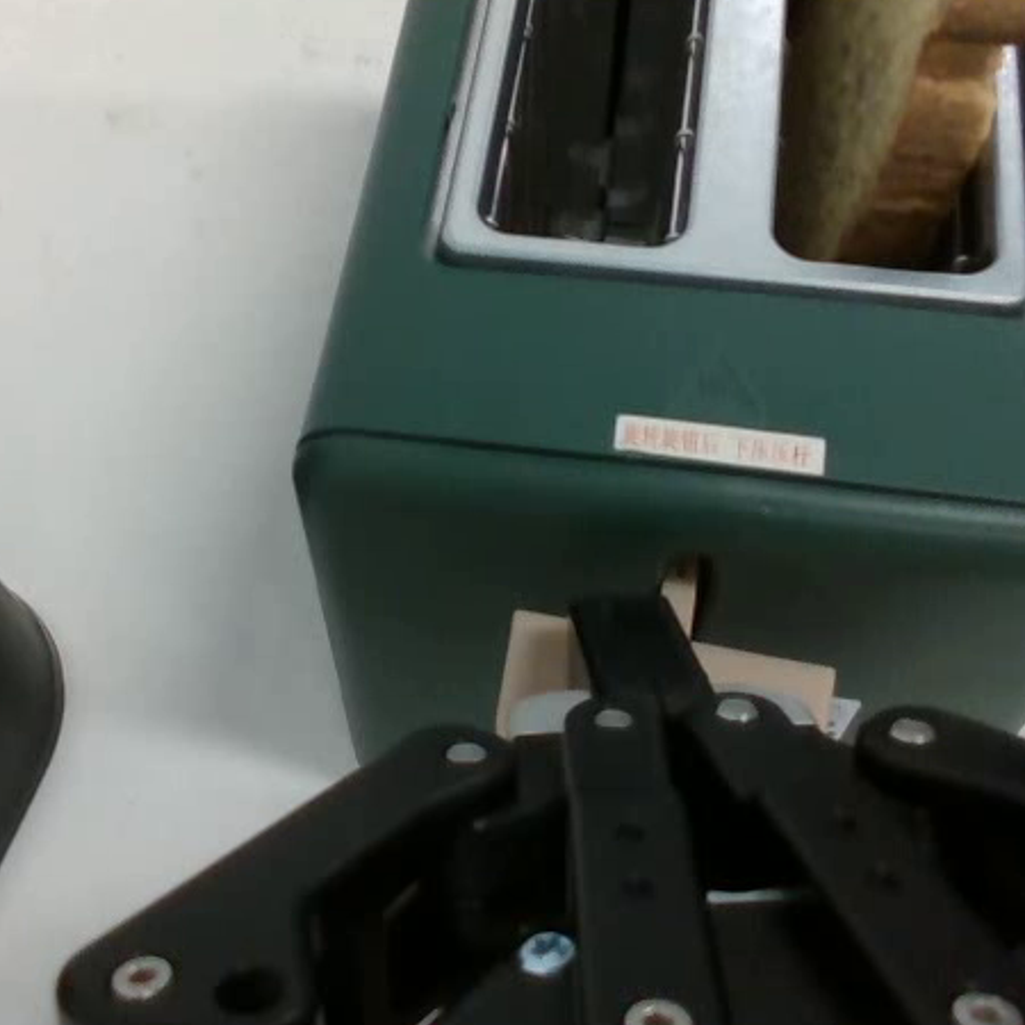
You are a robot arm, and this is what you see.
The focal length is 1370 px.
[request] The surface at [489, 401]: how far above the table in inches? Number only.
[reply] 6.4
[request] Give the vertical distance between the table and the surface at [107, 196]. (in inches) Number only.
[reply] 0.0
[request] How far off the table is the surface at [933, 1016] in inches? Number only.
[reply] 9.4
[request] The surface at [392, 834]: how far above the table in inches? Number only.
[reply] 8.4
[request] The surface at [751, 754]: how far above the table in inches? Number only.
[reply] 8.0
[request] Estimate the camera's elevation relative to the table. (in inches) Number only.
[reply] 13.3
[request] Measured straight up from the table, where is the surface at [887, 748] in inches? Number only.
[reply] 7.9
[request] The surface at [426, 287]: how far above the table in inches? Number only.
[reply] 6.4
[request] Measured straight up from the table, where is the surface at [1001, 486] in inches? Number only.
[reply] 6.4
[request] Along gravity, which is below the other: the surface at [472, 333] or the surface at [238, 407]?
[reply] surface at [238, 407]
